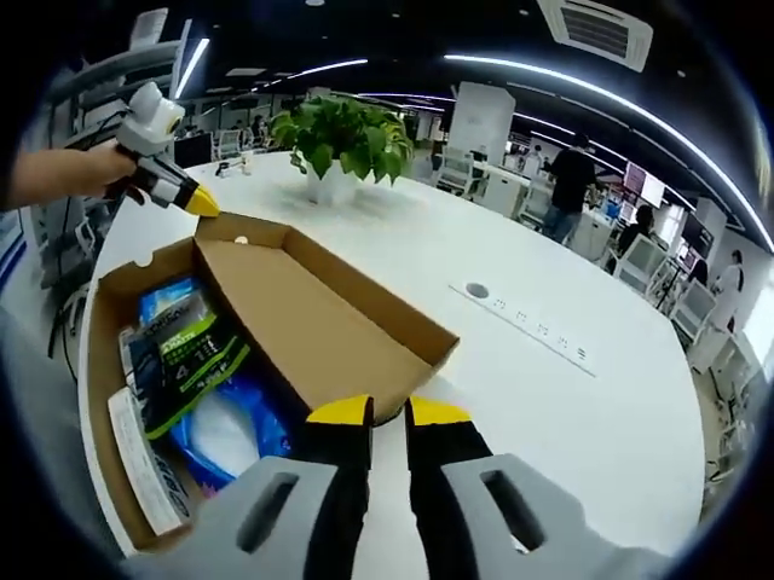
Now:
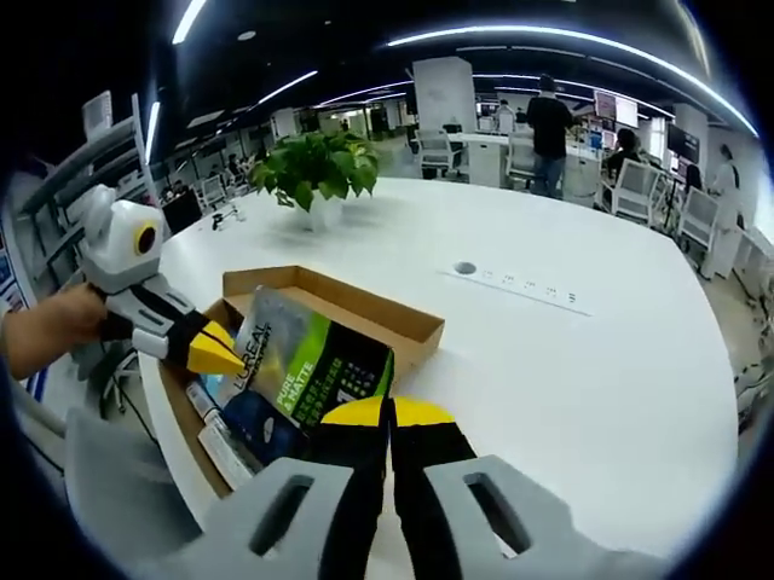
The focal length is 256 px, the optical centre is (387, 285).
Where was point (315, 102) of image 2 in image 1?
[354, 90]
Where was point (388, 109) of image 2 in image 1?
[422, 120]
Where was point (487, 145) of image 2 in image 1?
[508, 182]
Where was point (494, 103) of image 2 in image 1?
[524, 145]
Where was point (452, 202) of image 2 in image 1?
[471, 221]
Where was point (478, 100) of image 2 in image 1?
[510, 139]
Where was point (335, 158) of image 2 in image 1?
[367, 133]
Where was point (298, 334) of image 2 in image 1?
moved
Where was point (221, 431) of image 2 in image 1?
[134, 407]
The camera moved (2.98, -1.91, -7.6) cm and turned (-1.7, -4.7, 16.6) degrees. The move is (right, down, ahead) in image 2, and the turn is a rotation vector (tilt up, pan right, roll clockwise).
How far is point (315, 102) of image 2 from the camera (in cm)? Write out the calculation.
In image 1: (354, 90)
Lens distortion: too large to triangulate
Depth ~ 498.3 cm
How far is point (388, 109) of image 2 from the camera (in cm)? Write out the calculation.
In image 1: (422, 120)
Lens distortion: too large to triangulate
Depth ~ 508.5 cm
